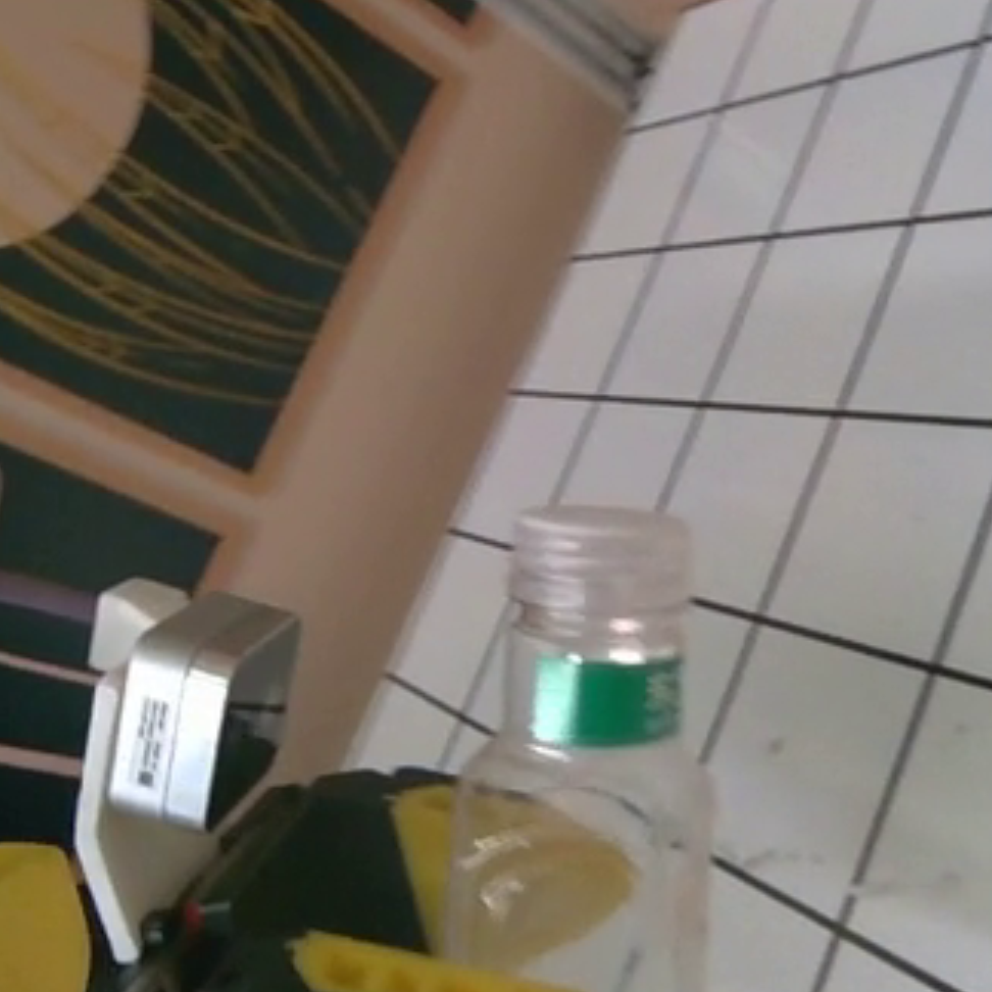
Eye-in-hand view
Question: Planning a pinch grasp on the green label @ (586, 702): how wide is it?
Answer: 1.8 cm, roughly.

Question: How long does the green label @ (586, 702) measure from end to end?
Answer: Probably 3.1 cm.

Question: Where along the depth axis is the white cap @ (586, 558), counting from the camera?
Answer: Depth: 25.8 cm.

